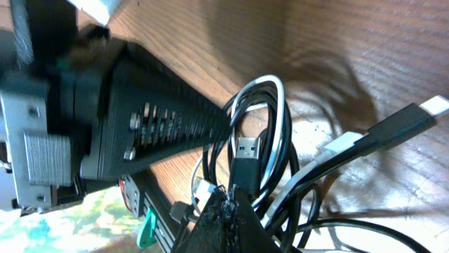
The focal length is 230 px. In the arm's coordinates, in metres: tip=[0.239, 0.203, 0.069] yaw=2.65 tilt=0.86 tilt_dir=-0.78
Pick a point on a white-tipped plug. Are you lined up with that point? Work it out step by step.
White-tipped plug: at (434, 106)
Going straight down, the gripper lands at: (251, 194)
Offset right in the picture ≈ 0.052 m
Offset up in the picture ≈ 0.041 m
Picture right, in the arm's axes = (cos(yaw), sin(yaw)) = (cos(2.65), sin(2.65)) = (-0.882, 0.472)
Picture up, in the arm's axes = (-sin(yaw), cos(yaw)) = (-0.472, -0.882)
Move = offset right · picture right + offset up · picture up = 0.052 · (-0.882, 0.472) + 0.041 · (-0.472, -0.882) = (-0.065, -0.012) m
New position = tip + move = (0.239, 0.203) + (-0.065, -0.012) = (0.174, 0.191) m
Distance to move = √((-0.065)² + (-0.012)²) = 0.066 m
Lined up (within 0.02 m)? 0.066 ≥ 0.02, so no
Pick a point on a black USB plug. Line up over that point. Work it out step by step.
Black USB plug: at (245, 152)
Going straight down, the gripper lands at: (251, 194)
Offset right in the picture ≈ -0.012 m
Offset up in the picture ≈ 0.016 m
Picture right, in the arm's axes = (cos(yaw), sin(yaw)) = (cos(2.65), sin(2.65)) = (-0.882, 0.472)
Picture up, in the arm's axes = (-sin(yaw), cos(yaw)) = (-0.472, -0.882)
Move = offset right · picture right + offset up · picture up = -0.012 · (-0.882, 0.472) + 0.016 · (-0.472, -0.882) = (0.003, -0.020) m
New position = tip + move = (0.239, 0.203) + (0.003, -0.020) = (0.242, 0.183) m
Distance to move = √(0.003² + (-0.020)²) = 0.02022 m
Lined up before the move (within 0.02 m)? 0.02022 ≥ 0.02, so no
